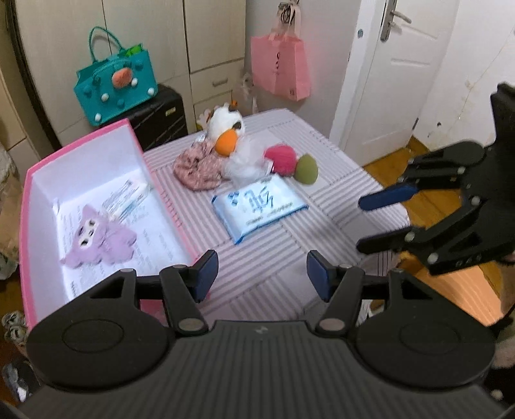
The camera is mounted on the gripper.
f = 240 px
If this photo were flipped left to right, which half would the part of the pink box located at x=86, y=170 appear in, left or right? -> right
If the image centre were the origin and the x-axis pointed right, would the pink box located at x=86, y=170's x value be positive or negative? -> negative
